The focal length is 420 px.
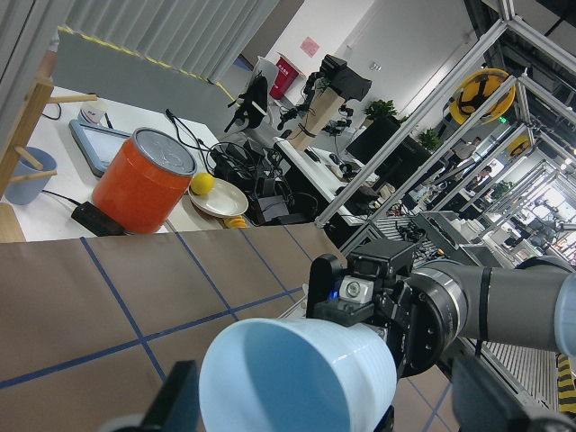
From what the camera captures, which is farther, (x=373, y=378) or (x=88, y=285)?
(x=88, y=285)

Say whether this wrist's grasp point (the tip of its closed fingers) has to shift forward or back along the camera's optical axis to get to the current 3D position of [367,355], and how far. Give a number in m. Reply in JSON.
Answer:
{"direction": "forward", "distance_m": 0.043}

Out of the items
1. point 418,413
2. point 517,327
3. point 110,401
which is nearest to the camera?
point 517,327

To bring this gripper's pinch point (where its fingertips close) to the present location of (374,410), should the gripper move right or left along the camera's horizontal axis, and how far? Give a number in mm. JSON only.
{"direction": "right", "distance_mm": 28}

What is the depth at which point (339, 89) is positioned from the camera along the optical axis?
7.581 feet

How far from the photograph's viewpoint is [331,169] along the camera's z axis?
2641 mm

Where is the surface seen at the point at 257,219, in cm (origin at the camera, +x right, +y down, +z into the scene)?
(-11.1, 0.5, 141.2)

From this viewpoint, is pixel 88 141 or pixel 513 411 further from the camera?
pixel 88 141

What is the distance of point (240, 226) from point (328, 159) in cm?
154.4

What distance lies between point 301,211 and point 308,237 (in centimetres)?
16.5

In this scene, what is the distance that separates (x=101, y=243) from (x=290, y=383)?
2.296 ft

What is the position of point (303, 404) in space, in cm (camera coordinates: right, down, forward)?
(0.7, 9.8, 22.0)

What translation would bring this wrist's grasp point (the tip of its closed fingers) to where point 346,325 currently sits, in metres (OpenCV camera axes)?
(0.017, -0.001, 0.059)

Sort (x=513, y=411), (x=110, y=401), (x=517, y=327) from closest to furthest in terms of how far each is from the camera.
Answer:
(x=513, y=411) → (x=517, y=327) → (x=110, y=401)

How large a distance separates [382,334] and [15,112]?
499 mm

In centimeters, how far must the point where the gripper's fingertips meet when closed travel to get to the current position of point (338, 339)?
3.7

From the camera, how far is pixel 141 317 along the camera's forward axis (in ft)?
2.456

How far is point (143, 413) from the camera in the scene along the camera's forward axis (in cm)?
62.2

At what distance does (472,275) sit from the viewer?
1.369 ft

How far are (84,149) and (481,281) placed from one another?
1.033 meters

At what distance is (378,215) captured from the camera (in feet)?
6.993

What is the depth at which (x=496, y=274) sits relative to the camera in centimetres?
41.2

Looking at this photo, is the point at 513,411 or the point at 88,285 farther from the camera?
the point at 88,285

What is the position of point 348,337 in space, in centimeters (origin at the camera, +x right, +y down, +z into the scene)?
(2.9, 5.9, 20.7)

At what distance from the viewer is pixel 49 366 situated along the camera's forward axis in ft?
1.905

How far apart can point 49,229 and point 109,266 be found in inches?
7.09

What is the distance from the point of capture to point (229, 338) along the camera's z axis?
7.81 inches
